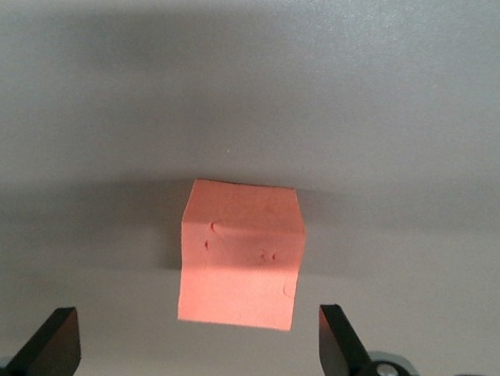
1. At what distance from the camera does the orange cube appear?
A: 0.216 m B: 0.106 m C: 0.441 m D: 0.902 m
A
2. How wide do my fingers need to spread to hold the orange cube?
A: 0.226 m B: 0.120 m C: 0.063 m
C
